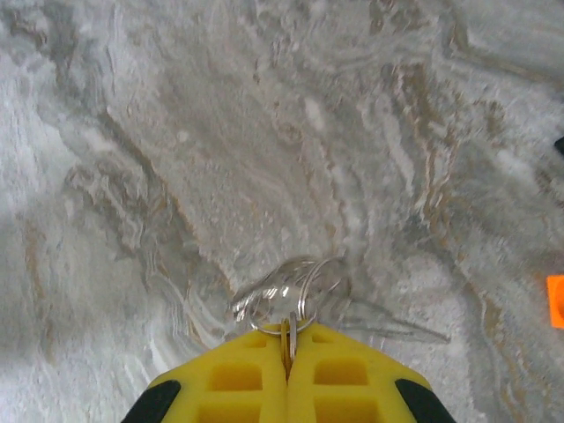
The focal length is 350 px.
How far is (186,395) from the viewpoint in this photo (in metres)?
0.06

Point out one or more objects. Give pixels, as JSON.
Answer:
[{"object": "keyring", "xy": [295, 295]}]

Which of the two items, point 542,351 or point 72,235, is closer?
point 542,351

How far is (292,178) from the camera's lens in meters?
0.27

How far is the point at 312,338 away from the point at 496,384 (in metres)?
0.20

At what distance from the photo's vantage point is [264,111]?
292 mm

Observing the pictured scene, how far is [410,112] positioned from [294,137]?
93mm

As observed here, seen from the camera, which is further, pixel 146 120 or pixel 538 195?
pixel 146 120

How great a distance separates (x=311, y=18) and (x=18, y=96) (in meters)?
0.30

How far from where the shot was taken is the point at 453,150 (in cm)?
25.8

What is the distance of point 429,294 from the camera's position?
0.766 feet

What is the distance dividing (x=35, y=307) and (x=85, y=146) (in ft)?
0.47

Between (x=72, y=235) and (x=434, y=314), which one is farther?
(x=72, y=235)

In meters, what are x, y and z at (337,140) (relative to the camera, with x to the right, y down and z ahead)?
(0.043, -0.057, 0.274)

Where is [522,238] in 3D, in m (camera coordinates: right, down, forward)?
(0.164, 0.018, 0.234)

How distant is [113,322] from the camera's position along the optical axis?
0.855ft

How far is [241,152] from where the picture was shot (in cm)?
28.4

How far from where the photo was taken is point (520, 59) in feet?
0.89
